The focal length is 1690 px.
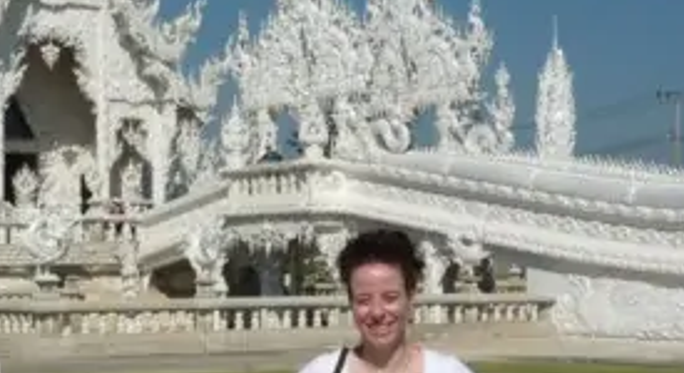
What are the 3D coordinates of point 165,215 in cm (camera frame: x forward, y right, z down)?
(3253, -341, 55)

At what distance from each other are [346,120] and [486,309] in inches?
256

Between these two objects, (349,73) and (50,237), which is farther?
(349,73)

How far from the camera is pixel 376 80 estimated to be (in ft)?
112

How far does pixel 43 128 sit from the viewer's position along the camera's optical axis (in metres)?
40.2

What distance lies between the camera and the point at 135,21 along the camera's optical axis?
3783cm

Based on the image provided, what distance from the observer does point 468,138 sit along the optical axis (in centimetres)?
3358

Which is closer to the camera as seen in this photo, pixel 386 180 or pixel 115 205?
pixel 386 180

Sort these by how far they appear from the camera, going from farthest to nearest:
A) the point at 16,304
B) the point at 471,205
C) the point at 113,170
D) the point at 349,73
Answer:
the point at 113,170 → the point at 349,73 → the point at 471,205 → the point at 16,304

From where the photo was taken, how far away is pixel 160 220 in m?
32.7

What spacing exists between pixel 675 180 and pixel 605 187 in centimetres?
111

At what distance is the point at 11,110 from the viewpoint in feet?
132

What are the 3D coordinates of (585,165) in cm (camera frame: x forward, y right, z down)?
(2696, 383, -33)

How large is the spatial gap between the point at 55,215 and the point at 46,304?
5055mm

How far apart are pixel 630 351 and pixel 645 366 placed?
8.65 ft

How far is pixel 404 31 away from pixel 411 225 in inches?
341

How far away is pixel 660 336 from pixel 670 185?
215cm

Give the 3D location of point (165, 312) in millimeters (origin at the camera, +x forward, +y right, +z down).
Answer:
(22028, -2309, 1646)

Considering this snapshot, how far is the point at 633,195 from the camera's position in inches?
959

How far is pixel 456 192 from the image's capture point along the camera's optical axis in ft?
86.6

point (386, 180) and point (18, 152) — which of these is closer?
point (386, 180)

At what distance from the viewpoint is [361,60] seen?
31641 millimetres

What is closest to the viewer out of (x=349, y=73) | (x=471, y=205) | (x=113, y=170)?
(x=471, y=205)
